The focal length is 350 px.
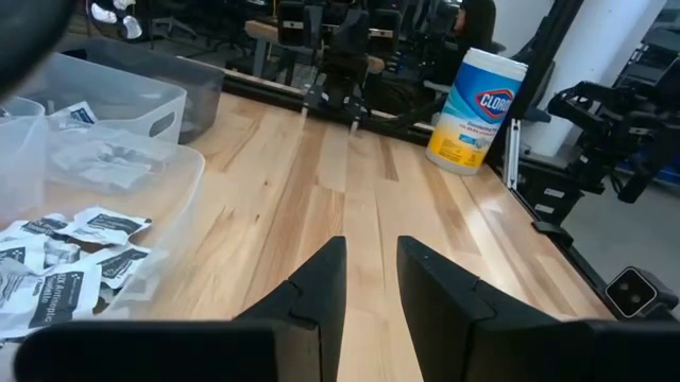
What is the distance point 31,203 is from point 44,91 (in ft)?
0.692

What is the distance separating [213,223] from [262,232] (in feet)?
0.163

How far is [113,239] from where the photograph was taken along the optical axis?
0.271 m

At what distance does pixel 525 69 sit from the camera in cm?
57.7

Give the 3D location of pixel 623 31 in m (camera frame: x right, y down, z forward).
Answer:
(3.020, -1.755, 3.661)

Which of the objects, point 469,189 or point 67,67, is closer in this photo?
point 67,67

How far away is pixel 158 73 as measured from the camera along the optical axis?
1.819 feet

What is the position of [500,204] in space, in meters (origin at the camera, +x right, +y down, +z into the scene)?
(0.269, 0.017, 0.581)

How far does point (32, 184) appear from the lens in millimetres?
295

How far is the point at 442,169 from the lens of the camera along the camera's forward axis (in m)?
0.655

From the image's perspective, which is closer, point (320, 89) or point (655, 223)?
point (320, 89)

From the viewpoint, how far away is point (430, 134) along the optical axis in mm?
748

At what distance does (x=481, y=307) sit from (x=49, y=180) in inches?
16.06

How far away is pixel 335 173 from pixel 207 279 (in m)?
0.272

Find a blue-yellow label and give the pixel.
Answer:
(475, 101)

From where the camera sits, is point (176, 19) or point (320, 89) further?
point (176, 19)

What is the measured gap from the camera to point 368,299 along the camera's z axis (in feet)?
1.011

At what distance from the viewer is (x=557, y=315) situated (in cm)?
36.0
